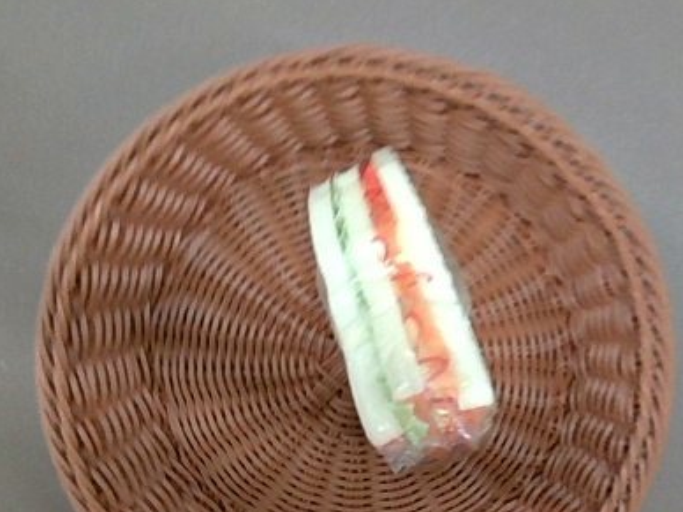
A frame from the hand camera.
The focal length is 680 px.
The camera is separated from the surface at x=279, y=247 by 35.7 centimetres.
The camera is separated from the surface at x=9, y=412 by 38.4 centimetres.
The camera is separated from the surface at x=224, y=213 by 35.9 centimetres.
